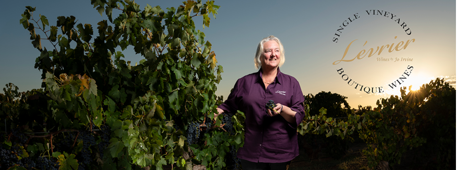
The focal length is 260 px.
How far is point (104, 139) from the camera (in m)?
1.815
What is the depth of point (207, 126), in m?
2.100
